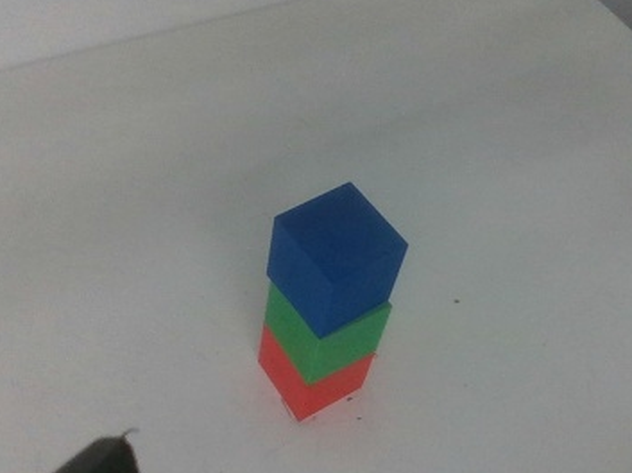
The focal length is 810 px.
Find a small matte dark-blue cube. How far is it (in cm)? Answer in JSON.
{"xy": [339, 246], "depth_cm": 40.5}
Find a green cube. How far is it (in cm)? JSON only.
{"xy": [319, 355], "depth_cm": 44.4}
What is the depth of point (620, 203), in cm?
67.8
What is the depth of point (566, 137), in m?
0.714
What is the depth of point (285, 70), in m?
0.717
